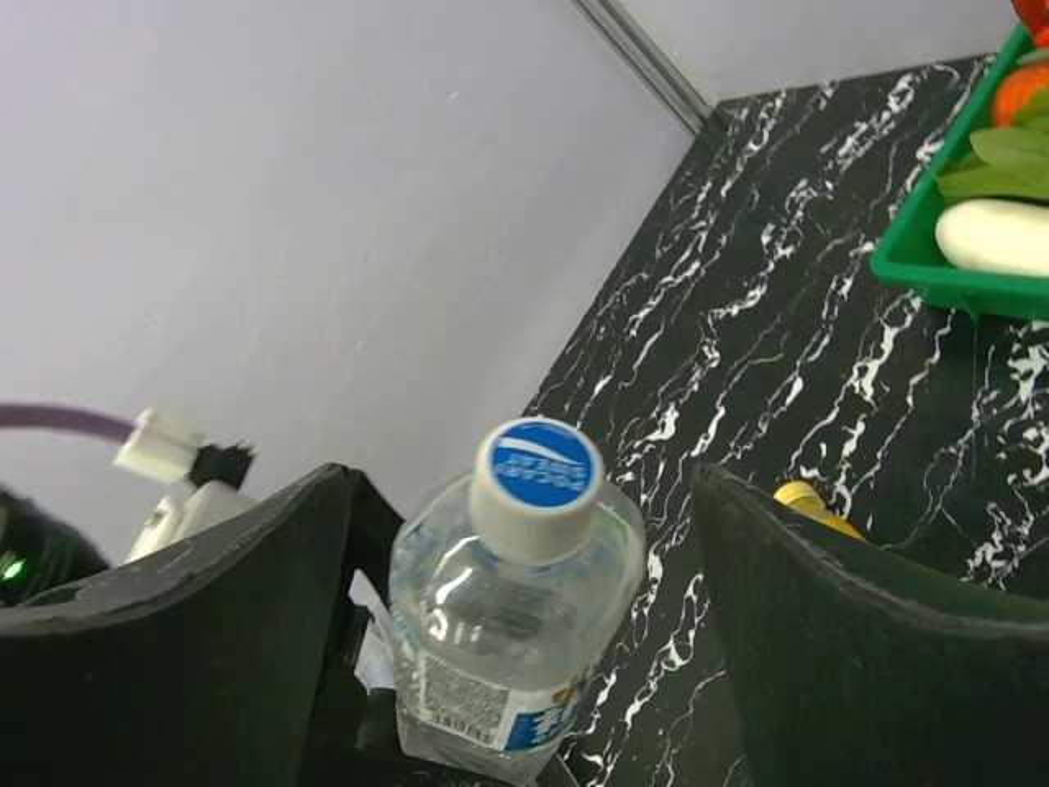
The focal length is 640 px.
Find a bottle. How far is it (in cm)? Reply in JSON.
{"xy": [515, 574], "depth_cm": 15.7}
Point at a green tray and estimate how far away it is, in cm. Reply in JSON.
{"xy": [908, 258], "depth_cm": 45.4}
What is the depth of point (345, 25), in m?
0.660
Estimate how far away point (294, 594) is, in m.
0.112
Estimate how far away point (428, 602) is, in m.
0.159
